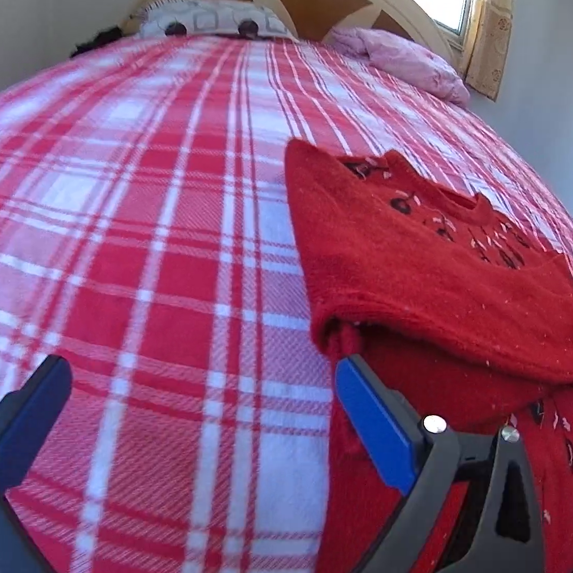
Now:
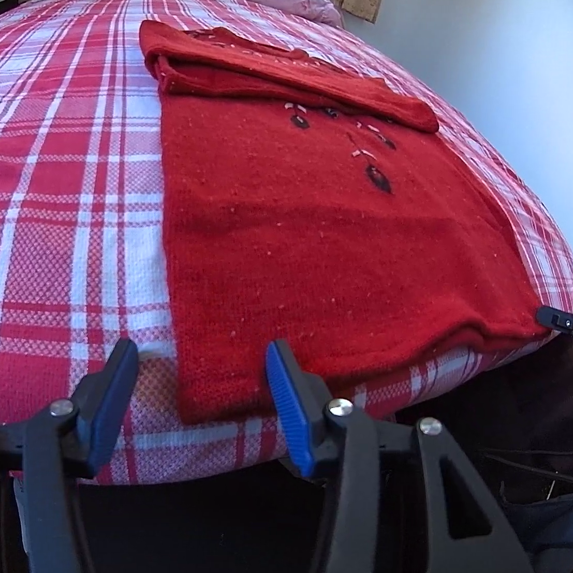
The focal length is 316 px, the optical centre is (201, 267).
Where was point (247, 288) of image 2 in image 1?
out of view
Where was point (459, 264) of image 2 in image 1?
out of view
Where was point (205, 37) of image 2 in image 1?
[379, 175]
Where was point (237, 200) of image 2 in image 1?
out of view
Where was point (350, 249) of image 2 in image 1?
out of view
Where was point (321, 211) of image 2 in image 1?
out of view
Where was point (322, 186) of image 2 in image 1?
out of view
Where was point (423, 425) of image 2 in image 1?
on the gripper
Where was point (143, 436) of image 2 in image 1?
out of view
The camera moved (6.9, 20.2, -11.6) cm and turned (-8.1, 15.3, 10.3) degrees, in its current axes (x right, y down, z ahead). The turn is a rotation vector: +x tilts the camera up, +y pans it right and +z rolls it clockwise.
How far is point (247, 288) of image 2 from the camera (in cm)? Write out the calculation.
In image 1: out of view, so can't triangulate
Depth by eye: about 14.0 cm
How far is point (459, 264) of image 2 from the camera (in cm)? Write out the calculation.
In image 1: out of view, so can't triangulate
Depth by eye: about 17.6 cm
